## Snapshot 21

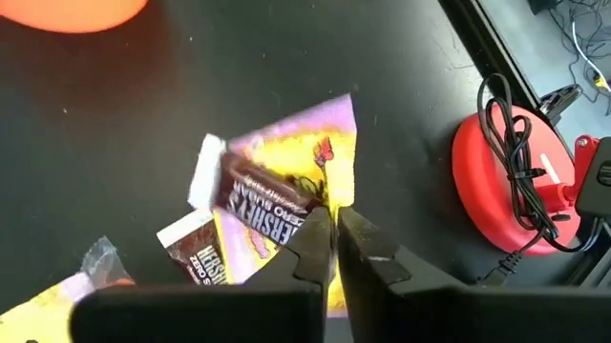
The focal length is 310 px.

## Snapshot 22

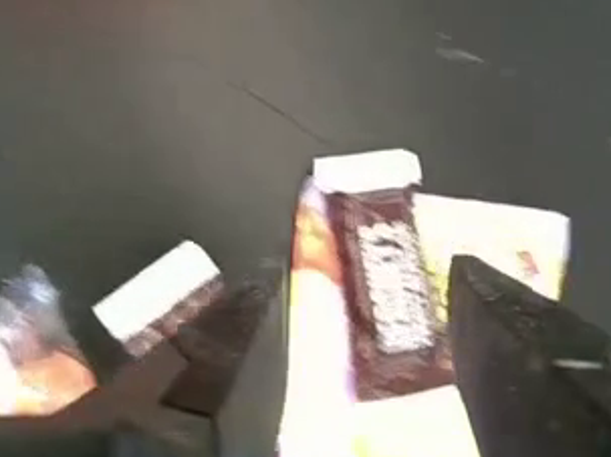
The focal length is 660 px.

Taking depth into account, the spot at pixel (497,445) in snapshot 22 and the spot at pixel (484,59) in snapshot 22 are 5.6 in apart.
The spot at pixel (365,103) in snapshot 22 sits 7.7 in from the camera.
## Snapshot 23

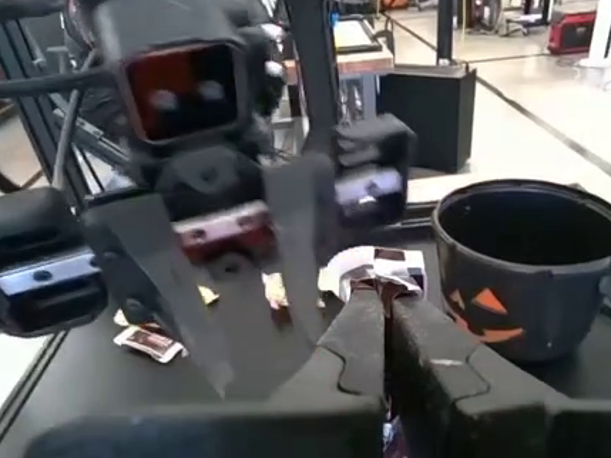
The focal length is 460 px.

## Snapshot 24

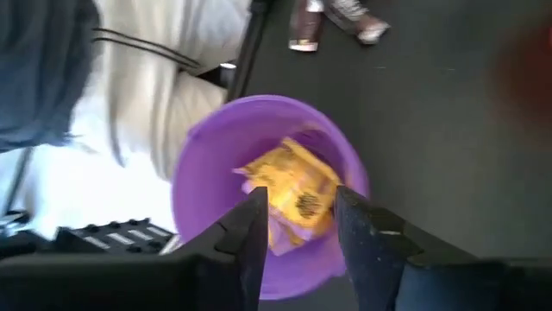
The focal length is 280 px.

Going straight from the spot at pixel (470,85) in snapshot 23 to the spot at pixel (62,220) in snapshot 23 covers 104.2 in.
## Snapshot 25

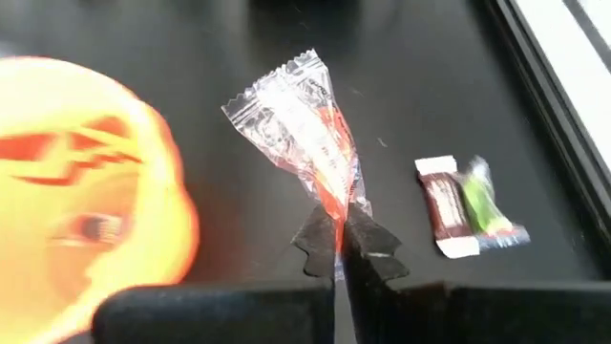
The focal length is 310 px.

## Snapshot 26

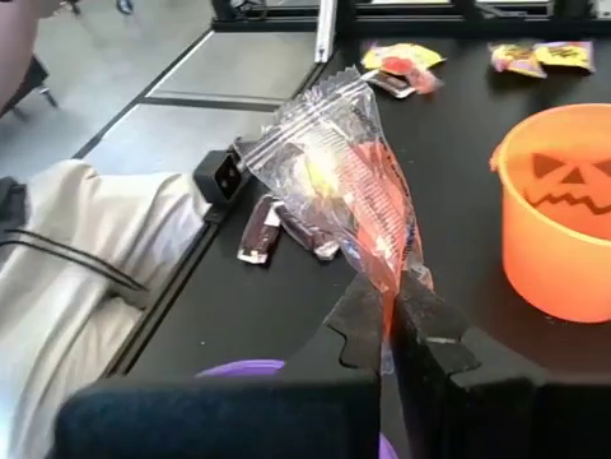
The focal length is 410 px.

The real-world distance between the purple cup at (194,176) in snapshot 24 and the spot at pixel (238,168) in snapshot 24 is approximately 1.8 in.
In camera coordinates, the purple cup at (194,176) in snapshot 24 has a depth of 9.2 in.
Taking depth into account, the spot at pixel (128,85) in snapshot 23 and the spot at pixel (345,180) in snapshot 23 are 3.5 in apart.
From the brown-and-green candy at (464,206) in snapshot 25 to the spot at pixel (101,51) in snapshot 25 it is 14.3 in.
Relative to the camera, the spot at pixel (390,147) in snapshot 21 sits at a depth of 10.3 in.
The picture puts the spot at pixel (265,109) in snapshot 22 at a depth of 7.4 in.
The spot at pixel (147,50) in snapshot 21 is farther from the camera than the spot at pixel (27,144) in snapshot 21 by 1.6 in.
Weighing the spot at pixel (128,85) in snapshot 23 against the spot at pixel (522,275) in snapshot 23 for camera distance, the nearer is the spot at pixel (128,85) in snapshot 23.
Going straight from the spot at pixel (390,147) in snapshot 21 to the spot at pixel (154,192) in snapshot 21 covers 7.2 in.
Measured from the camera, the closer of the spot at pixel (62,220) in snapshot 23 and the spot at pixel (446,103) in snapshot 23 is the spot at pixel (62,220) in snapshot 23.
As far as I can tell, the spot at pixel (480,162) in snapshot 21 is 10.7 in from the camera.
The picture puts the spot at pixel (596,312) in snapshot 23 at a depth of 15.7 in.
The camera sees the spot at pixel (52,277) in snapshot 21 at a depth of 6.4 in.
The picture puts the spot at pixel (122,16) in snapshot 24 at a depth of 19.9 in.
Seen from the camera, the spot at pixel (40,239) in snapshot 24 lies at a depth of 16.3 in.
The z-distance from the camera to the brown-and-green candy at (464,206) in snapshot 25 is 9.5 in.
